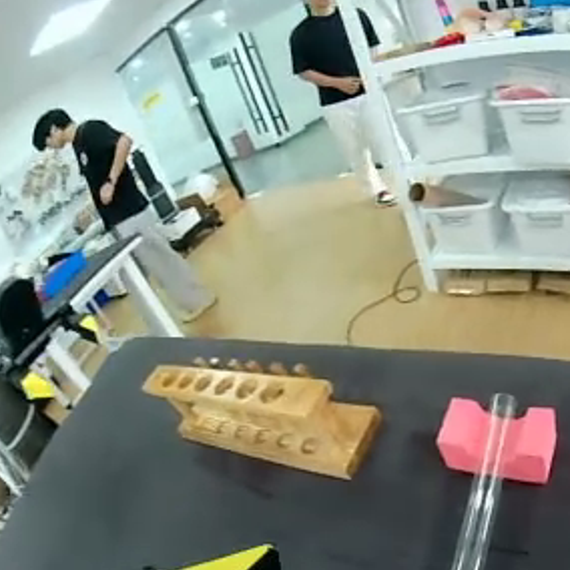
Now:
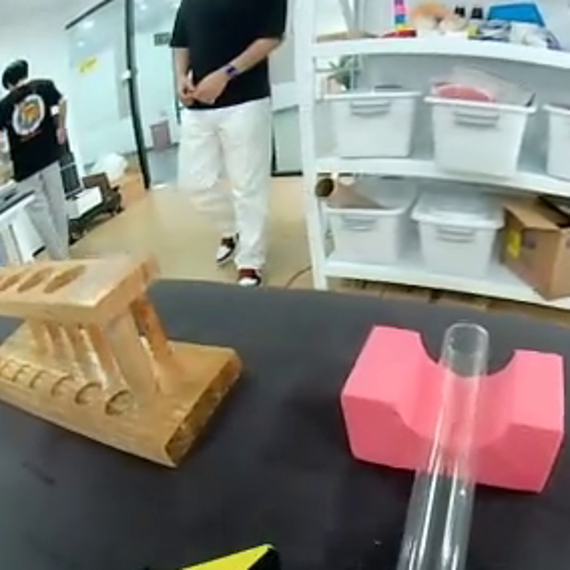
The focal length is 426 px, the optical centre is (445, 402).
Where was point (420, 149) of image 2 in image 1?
[497, 145]
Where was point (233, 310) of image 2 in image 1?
[366, 370]
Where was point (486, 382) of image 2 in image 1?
[513, 424]
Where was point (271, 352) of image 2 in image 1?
[397, 402]
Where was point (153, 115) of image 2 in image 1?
[230, 129]
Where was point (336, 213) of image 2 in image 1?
[432, 213]
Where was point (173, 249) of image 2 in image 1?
[283, 251]
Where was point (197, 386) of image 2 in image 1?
[357, 433]
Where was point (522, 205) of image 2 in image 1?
out of view
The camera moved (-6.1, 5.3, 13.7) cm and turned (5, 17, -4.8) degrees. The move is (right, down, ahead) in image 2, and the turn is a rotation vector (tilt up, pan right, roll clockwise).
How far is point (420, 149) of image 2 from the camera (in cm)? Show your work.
Same point in image 1: (497, 145)
Lens distortion: too large to triangulate
Depth by eye ~ 124.6 cm
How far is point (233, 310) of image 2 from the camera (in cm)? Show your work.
Same point in image 1: (366, 370)
Lens distortion: too large to triangulate
Depth by eye ~ 24.9 cm
